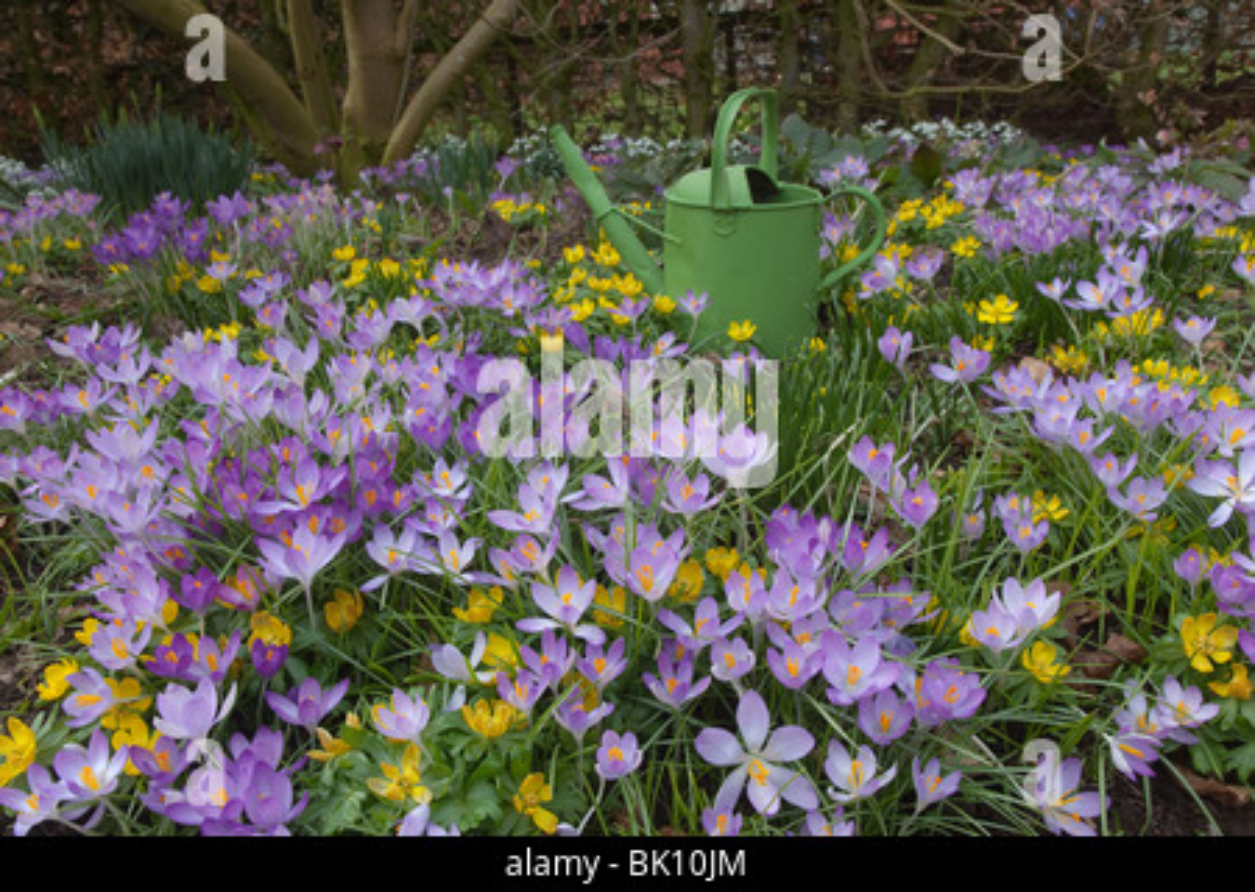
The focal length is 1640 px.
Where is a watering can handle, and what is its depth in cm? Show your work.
Pixel: (726, 135)
Edge pixels: (715, 207), (765, 87)
Size in pixels = sqrt((765 - 715)**2 + (207 - 87)**2) = 130 px
True size ~ 13.6 cm
Distance from the camera = focal length * true size / size in pixels = 1640 * 13.6 / 130 = 171.6 cm
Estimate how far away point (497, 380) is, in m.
1.541
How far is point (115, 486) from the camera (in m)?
1.373
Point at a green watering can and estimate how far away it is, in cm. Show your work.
Pixel: (734, 235)
Edge pixels: (550, 135), (835, 285)
Size in pixels = sqrt((835 - 550)**2 + (285 - 135)**2) = 322 px
True size ~ 35.7 cm
Distance from the camera = focal length * true size / size in pixels = 1640 * 35.7 / 322 = 181.8 cm
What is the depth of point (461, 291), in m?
1.755
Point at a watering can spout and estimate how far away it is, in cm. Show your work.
Pixel: (606, 213)
Edge pixels: (550, 129), (659, 294)
Size in pixels = sqrt((659 - 550)**2 + (294 - 129)**2) = 198 px
True size ~ 23.0 cm
Distance from the camera = focal length * true size / size in pixels = 1640 * 23.0 / 198 = 190.5 cm
